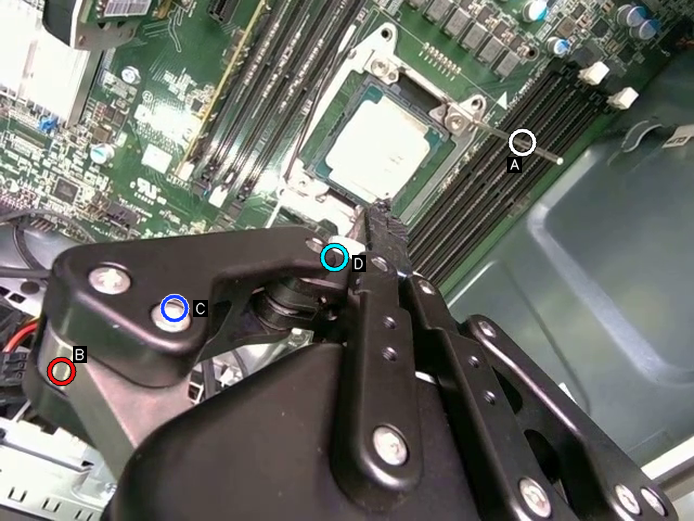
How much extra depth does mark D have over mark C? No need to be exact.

about 49 mm

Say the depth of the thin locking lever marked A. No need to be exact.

about 171 mm

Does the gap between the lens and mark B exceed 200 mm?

no

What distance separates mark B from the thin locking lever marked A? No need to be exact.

about 168 mm

